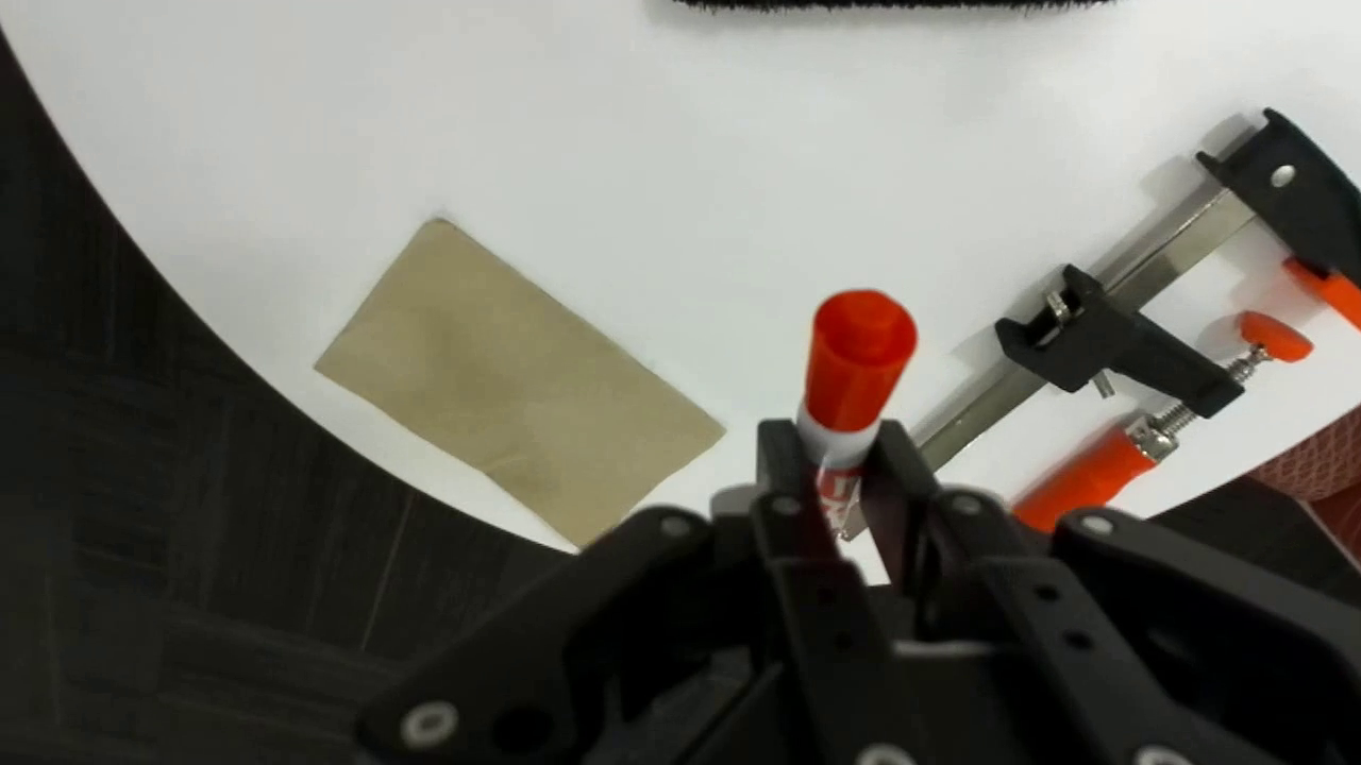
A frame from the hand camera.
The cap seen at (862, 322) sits 13 cm from the camera.
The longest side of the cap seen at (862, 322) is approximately 3 cm.
